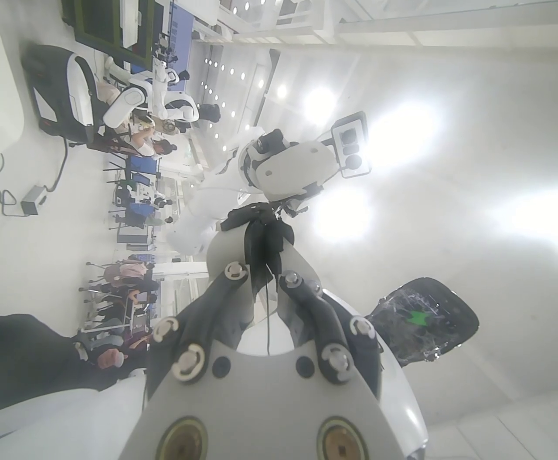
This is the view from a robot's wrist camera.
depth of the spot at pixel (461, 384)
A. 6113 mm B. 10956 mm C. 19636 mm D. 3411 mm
D
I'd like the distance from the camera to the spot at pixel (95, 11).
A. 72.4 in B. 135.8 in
A
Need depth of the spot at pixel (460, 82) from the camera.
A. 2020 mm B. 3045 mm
B
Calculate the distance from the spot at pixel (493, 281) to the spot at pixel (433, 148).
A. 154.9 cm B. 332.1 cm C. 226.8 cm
C
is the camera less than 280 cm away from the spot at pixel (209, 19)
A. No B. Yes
A
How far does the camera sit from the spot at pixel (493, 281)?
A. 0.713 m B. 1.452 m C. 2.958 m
C
